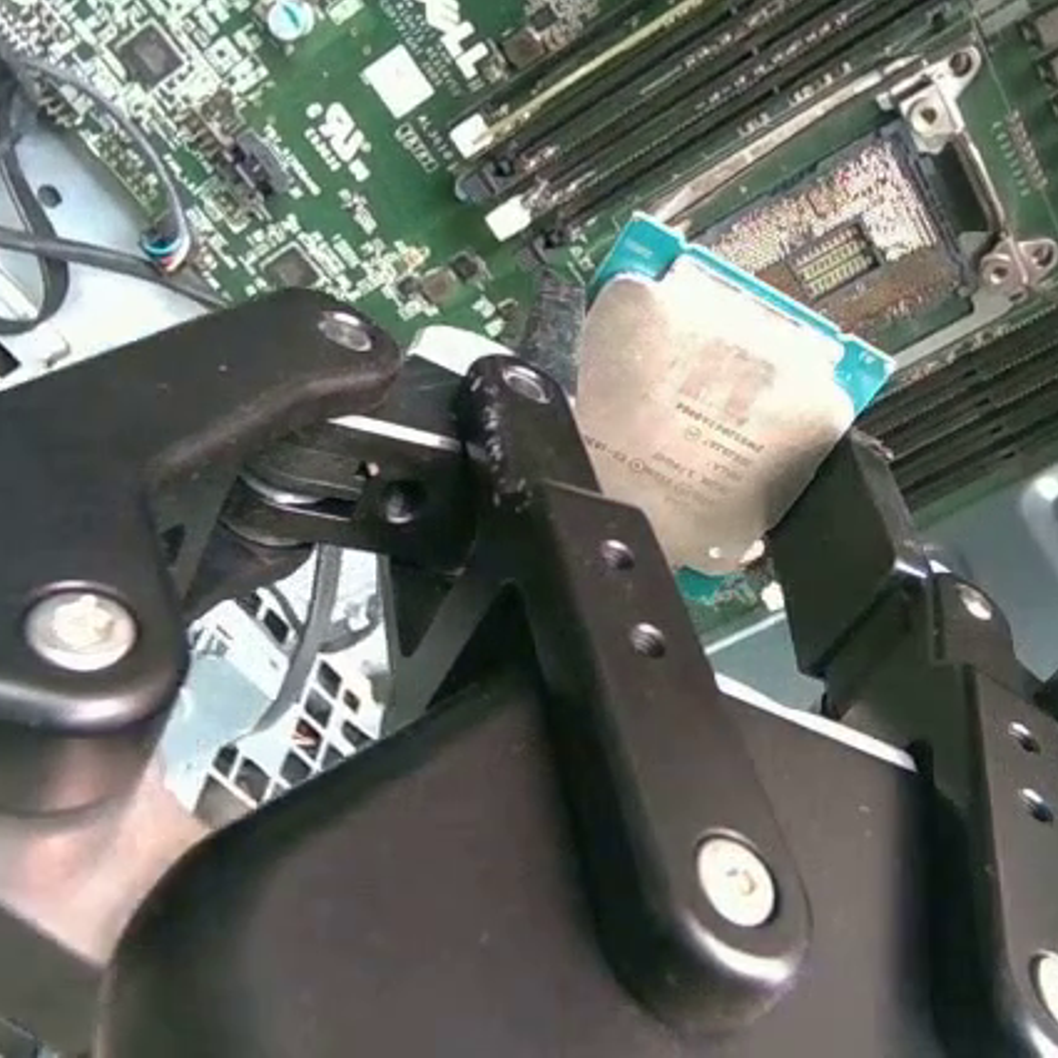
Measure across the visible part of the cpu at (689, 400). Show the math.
Physical size: about 4.2 cm
Opposite edges: (583, 319), (803, 487)
Size in pixels = sqrt((803 - 583)^2 + (487 - 319)^2) = 277 px
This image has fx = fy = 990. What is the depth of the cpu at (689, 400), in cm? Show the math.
Distance from the camera = focal length * physical size / size in pixels = 990 * 4.2 / 277 = 15.0 cm
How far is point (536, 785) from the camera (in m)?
0.07
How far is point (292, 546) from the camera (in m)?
0.10
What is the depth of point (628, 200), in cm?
24.9
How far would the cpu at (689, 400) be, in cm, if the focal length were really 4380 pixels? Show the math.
Distance from the camera = focal length * physical size / size in pixels = 4380 * 4.2 / 277 = 66.4 cm
